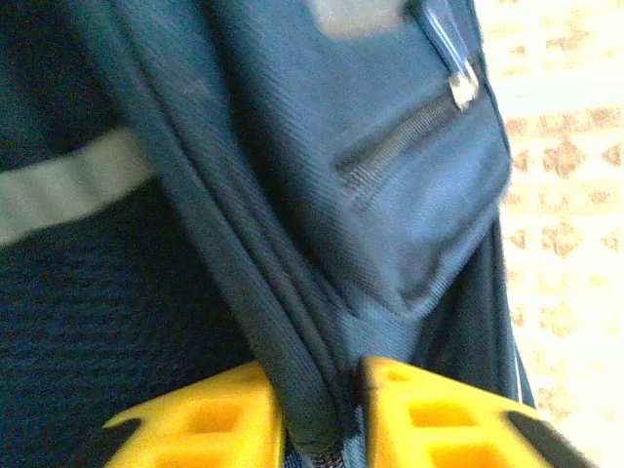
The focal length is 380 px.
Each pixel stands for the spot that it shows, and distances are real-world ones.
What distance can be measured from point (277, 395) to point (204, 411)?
1.5cm

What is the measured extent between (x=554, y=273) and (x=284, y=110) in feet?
2.353

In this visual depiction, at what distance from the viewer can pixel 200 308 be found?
9.5 cm

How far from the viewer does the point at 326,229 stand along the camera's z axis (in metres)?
0.088

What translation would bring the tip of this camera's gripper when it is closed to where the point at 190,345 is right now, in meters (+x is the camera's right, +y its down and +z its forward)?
(-0.033, -0.006, 0.001)

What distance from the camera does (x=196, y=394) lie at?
0.071 m

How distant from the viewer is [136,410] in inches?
2.59

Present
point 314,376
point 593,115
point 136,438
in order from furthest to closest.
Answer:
point 593,115
point 314,376
point 136,438

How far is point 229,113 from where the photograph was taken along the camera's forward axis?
80mm

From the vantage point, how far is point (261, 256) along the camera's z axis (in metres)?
0.080

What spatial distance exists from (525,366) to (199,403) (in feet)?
2.461

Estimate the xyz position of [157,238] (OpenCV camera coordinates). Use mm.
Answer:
(-40, 1, 96)

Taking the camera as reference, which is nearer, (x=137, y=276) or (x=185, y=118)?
(x=185, y=118)

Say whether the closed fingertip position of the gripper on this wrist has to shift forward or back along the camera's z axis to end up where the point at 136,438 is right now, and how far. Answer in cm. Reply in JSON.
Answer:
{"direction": "back", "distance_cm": 3.6}

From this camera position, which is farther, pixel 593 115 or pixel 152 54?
pixel 593 115

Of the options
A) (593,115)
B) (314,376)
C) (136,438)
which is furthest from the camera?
(593,115)

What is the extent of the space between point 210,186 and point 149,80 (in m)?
0.022

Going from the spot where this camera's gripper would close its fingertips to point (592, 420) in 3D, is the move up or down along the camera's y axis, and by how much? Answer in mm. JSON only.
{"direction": "down", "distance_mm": 270}

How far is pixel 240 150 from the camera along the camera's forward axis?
8.1 centimetres

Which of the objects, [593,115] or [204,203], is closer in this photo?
[204,203]

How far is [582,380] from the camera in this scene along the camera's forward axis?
2.051ft

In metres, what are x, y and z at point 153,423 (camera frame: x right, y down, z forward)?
(-0.027, 0.031, 0.062)

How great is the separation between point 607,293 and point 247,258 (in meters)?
0.729

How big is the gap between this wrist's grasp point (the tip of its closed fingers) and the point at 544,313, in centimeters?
70.1

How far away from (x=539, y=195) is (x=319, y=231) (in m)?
0.712

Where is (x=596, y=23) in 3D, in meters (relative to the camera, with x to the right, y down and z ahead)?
(0.354, -0.266, 0.475)

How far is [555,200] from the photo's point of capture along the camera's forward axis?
65.9 centimetres
